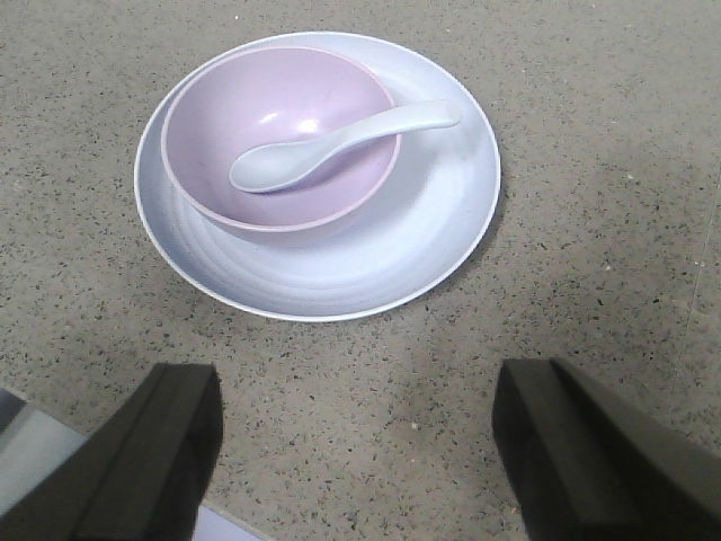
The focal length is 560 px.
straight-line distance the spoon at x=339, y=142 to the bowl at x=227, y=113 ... 8.4 cm
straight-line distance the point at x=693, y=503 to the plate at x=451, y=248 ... 26.2 cm
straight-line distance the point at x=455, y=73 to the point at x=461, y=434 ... 26.9 cm
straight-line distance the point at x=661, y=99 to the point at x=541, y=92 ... 8.9 cm
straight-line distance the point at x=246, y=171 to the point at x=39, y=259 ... 13.6 cm
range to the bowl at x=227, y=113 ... 35.8 cm
